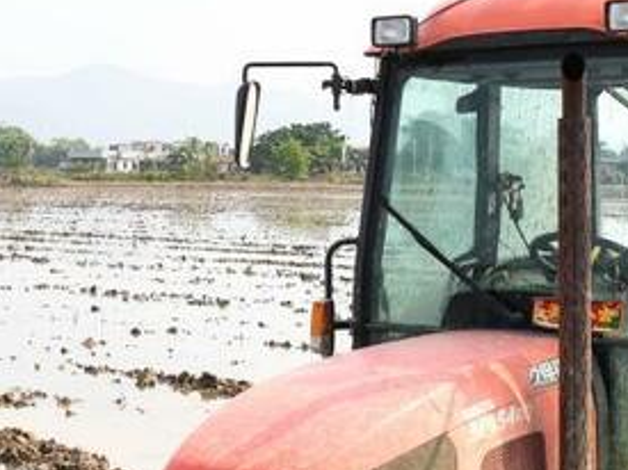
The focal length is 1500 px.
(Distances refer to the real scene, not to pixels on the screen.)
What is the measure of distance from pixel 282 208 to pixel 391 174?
46.7 m

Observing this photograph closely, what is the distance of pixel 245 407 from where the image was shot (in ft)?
12.7

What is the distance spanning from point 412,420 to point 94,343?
13.3 metres

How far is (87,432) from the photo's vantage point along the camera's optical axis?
463 inches

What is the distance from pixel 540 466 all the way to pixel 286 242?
30.1m

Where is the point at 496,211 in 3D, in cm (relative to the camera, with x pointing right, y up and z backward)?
(57, 8, -468)

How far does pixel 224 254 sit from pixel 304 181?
47352 mm

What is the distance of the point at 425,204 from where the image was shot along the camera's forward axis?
15.6 feet

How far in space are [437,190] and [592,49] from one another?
2.24ft

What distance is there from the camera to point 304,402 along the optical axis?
12.4 feet

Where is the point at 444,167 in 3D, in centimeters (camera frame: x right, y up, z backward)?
(41, 21, -478)

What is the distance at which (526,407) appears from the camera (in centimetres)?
406

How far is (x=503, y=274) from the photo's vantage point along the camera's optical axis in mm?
4582

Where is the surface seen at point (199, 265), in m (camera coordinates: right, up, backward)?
(-2.02, -0.57, -27.50)

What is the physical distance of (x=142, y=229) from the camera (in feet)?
130

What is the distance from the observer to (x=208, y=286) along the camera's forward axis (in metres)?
23.5

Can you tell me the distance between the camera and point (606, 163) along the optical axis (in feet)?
14.7

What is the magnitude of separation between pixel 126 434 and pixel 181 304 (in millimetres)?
9097
